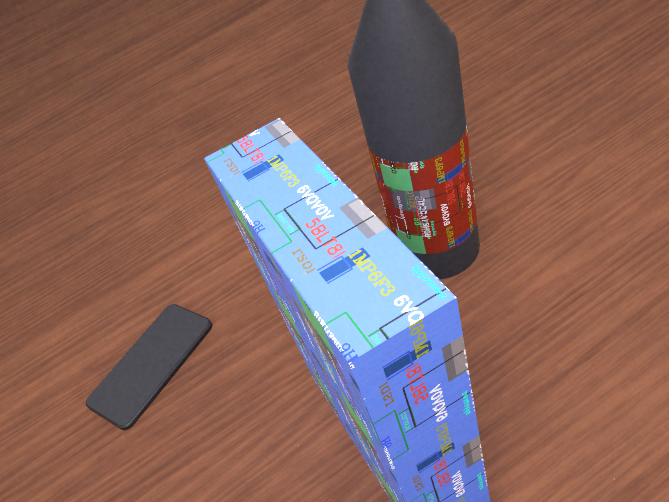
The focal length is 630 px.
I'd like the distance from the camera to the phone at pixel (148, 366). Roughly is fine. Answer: approx. 645 millimeters
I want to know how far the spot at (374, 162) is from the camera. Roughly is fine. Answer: approx. 565 millimeters
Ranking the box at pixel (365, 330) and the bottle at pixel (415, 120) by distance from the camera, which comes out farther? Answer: the bottle
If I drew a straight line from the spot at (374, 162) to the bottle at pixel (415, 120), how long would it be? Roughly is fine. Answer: approx. 73 millimeters
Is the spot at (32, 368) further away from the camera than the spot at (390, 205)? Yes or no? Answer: yes
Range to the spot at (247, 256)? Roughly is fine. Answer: approx. 734 millimeters
